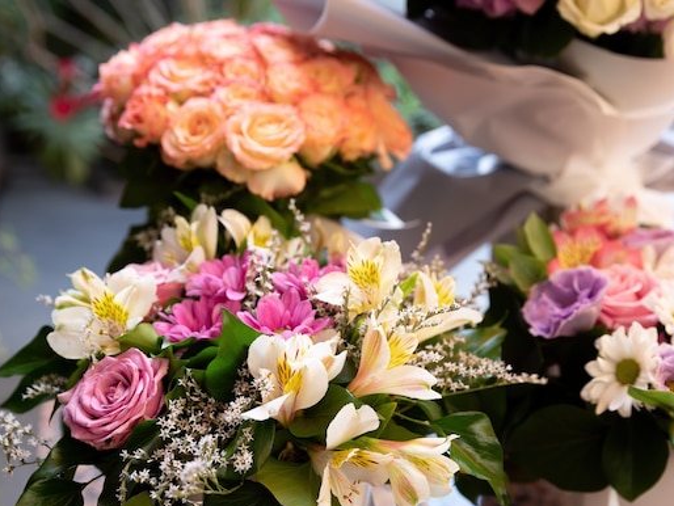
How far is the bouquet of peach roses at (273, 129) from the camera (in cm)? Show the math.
Edges: (109, 135), (413, 137)
Physical span ≈ 25.2 cm
Apparent span = sqrt((413 - 109)^2 + (137 - 135)^2) = 304 px
Focal length ≈ 860 px
Depth = focal length * physical span / apparent span = 860 * 25.2 / 304 = 71.3 cm
